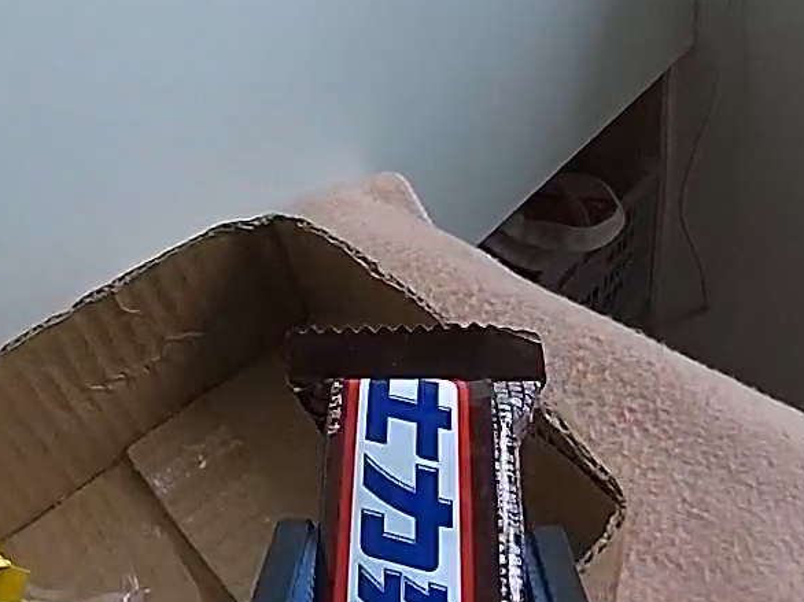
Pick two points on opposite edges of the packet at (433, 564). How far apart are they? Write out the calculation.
True size ≈ 2.7 cm
Edges: (317, 564), (523, 564)
Apparent size = 523 − 317 = 206 px
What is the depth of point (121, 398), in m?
0.28
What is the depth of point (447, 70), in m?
0.45
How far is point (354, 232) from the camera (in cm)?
36.2
